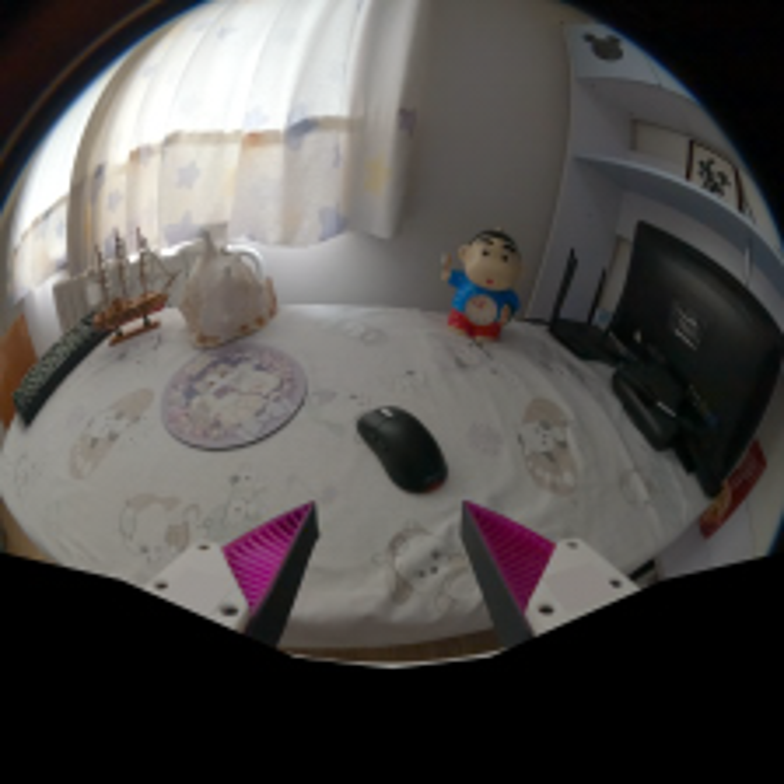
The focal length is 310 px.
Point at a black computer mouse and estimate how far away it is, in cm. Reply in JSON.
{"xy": [404, 446], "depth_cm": 32.4}
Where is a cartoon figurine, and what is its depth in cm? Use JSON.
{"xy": [484, 288], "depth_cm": 53.5}
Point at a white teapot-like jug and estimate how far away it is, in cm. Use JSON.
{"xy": [222, 288], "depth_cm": 42.1}
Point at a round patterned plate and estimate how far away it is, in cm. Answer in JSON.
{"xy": [232, 397], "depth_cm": 37.7}
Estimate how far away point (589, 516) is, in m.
0.30
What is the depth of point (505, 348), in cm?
59.7
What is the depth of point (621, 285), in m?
0.79
